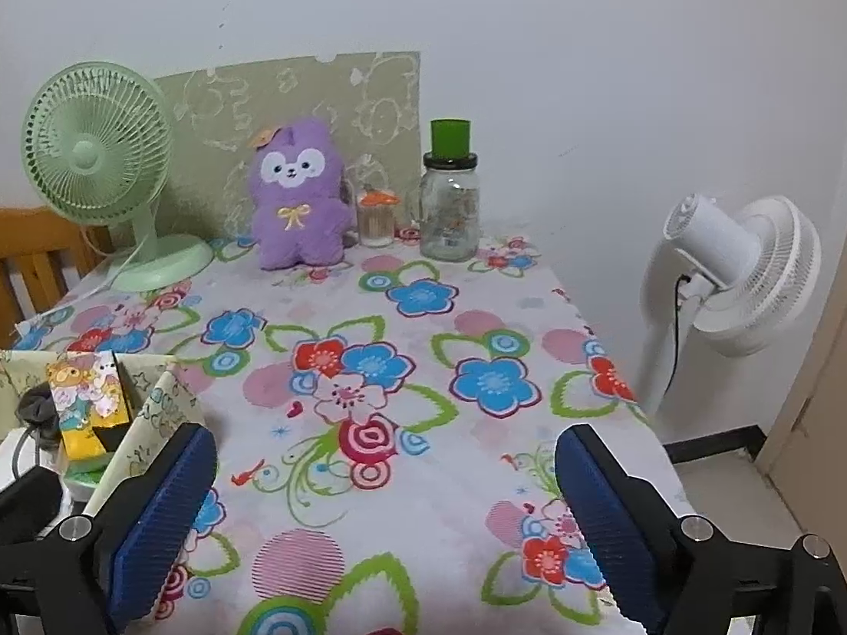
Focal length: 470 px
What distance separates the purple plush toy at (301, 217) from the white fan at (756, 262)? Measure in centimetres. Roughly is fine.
71 centimetres.

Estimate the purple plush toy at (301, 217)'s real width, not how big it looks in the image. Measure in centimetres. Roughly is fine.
13 centimetres.

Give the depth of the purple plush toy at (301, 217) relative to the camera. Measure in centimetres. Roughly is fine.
63 centimetres.

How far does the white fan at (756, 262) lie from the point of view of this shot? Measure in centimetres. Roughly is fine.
58 centimetres.

